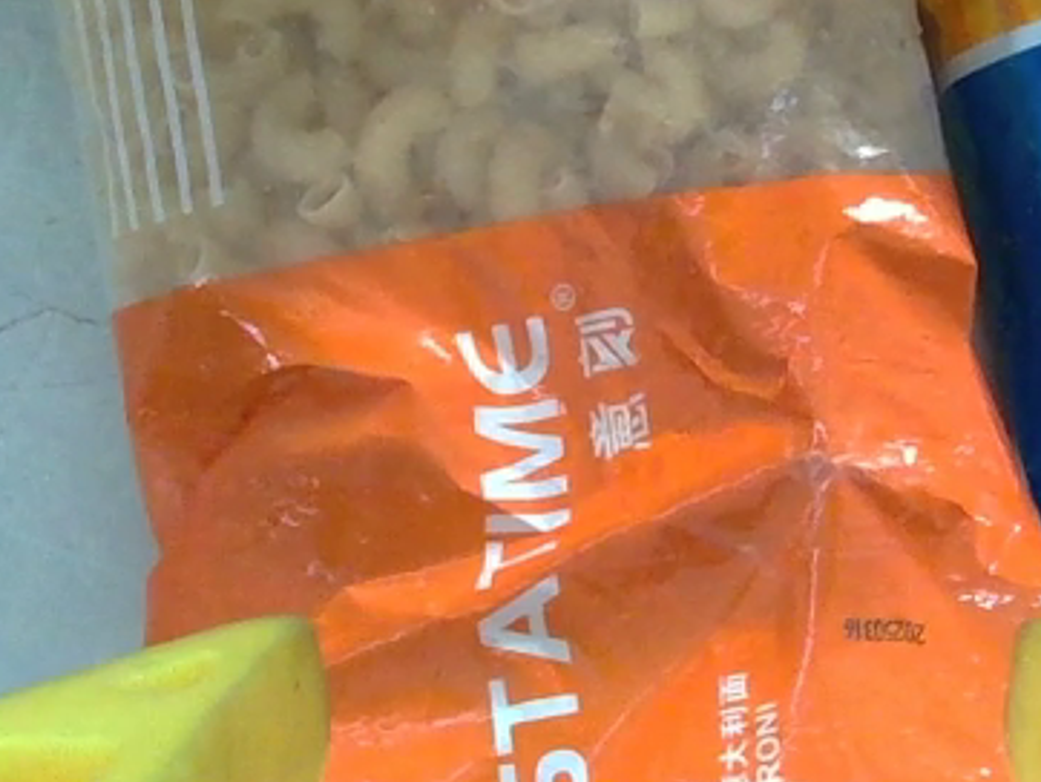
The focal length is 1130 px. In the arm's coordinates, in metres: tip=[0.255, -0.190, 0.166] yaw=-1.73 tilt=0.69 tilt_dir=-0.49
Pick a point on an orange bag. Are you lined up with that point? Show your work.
Orange bag: pixel (590, 510)
Where the gripper would land if lowered straight down: (502, 574)
Error right in the image ≈ 0.016 m
Error up in the image ≈ 0.011 m
Image right, in the arm's axes = (cos(yaw), sin(yaw)) = (cos(-1.73), sin(-1.73)) = (-0.159, -0.987)
Image up, in the arm's axes = (-sin(yaw), cos(yaw)) = (0.987, -0.159)
Move = error right × image right + error up × image up = 0.016 × (-0.159, -0.987) + 0.011 × (0.987, -0.159) = (0.008, -0.018) m
New position = tip + move = (0.255, -0.190) + (0.008, -0.018) = (0.263, -0.208) m
Distance to move = √(0.008² + (-0.018)²) = 0.01970 m
Lined up (within 0.02 m)? 0.01970 < 0.02, so yes
